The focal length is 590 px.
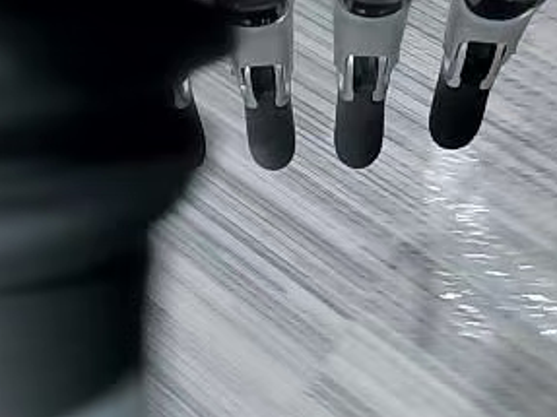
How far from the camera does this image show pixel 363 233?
0.589 meters

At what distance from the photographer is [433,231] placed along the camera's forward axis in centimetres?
55.9

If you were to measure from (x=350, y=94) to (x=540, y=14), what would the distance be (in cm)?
46.5

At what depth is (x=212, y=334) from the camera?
0.660m

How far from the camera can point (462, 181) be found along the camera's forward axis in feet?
1.799

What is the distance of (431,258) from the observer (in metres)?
0.560

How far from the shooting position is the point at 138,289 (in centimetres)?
11.9

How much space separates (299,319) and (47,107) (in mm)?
582

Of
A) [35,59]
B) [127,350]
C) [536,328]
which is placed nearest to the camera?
[35,59]

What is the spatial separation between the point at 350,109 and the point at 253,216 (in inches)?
19.25

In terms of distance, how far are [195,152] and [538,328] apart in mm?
529

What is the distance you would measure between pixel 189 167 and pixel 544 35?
0.545m

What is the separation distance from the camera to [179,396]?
2.226ft

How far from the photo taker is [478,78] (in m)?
0.133

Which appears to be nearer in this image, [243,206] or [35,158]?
[35,158]

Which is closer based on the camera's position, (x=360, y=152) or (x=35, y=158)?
(x=35, y=158)

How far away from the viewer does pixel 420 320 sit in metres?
0.565

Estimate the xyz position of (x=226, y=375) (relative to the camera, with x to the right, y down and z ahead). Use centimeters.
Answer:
(-6.0, 18.7, 65.1)

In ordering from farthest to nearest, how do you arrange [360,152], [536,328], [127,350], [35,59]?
1. [536,328]
2. [360,152]
3. [127,350]
4. [35,59]

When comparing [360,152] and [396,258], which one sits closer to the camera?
[360,152]

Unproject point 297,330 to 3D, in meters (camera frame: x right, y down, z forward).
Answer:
(0.019, 0.131, 0.621)

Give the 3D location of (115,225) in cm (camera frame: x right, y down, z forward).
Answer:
(-1.8, 0.2, 6.5)

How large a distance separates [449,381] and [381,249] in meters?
0.144
